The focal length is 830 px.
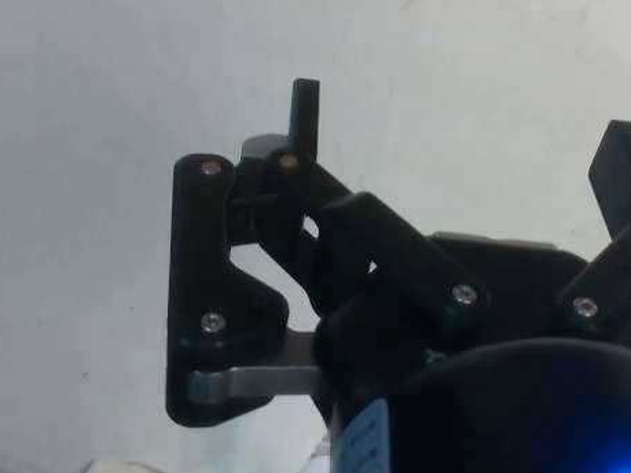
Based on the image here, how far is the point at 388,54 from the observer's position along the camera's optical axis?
0.493m

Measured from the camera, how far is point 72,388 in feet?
2.246

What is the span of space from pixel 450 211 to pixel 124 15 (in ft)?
0.790

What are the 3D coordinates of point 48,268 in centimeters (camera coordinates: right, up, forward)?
(-18.8, -2.3, 60.6)

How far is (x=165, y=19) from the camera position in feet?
1.591

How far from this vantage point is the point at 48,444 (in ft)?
2.399

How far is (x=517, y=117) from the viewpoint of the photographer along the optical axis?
0.516 m

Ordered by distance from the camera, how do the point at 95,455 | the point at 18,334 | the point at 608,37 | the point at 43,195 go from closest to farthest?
the point at 608,37, the point at 43,195, the point at 18,334, the point at 95,455

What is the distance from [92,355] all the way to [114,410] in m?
0.065

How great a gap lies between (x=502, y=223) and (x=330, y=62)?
16.8 centimetres

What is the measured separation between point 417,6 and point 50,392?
43.1 centimetres

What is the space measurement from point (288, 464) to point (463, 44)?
0.381 m

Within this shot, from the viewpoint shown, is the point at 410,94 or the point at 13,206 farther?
the point at 13,206

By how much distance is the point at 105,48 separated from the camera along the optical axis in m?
0.497

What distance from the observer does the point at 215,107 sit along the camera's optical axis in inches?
20.44

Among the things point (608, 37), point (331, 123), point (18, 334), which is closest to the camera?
point (608, 37)

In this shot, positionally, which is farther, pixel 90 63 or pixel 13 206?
pixel 13 206

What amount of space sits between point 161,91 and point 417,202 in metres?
0.180

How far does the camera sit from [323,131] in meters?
0.527

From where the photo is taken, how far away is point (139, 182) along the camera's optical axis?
0.557 meters

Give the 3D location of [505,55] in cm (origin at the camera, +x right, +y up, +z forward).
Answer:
(11.2, 10.7, 49.1)

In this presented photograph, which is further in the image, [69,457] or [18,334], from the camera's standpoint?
[69,457]

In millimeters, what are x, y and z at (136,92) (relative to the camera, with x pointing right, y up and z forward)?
(-108, 87, 515)
